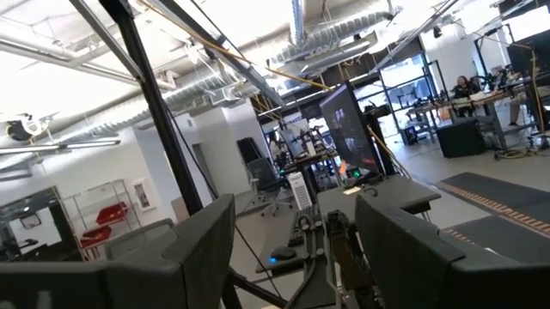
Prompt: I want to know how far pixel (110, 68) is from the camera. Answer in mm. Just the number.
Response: 3661

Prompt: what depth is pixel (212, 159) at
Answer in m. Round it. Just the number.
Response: 6.41

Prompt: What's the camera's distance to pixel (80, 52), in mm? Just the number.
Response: 3153

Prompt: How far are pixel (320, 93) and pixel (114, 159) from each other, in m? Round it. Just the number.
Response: 4.54

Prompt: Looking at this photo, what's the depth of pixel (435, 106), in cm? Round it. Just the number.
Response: 562

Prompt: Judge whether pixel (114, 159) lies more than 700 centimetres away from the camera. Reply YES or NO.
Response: NO.

